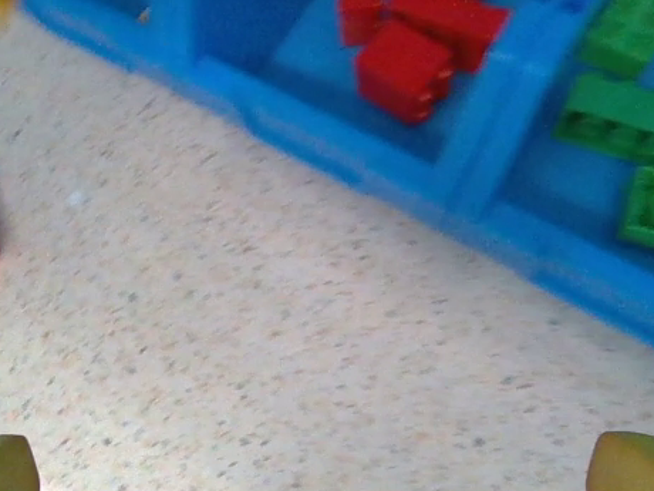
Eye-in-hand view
Depth of the surface at (380,32) from the viewer? I need it in cm.
about 28.8 cm
Would the surface at (633,315) be farther from the viewpoint than the surface at (36,107)? Write 1 for yes and 0 for no.
0
Can you tell how far the surface at (586,155) is from the camera? I need it in cm.
about 29.0 cm
